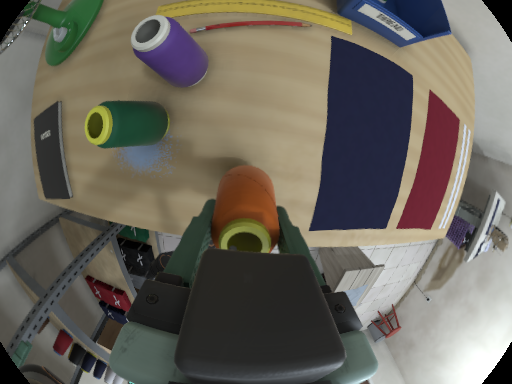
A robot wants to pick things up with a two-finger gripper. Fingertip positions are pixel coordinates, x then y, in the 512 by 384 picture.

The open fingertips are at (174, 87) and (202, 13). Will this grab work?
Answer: No

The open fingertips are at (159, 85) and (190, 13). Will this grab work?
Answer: Yes

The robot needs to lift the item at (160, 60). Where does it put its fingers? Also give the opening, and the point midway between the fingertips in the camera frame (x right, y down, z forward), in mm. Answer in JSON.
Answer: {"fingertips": [[141, 75], [195, 25]], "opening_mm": 68, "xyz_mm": [-81, -131, 112]}

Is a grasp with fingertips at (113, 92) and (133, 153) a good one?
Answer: Yes

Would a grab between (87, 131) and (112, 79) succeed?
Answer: No

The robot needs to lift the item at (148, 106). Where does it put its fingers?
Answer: [[120, 157], [124, 90]]

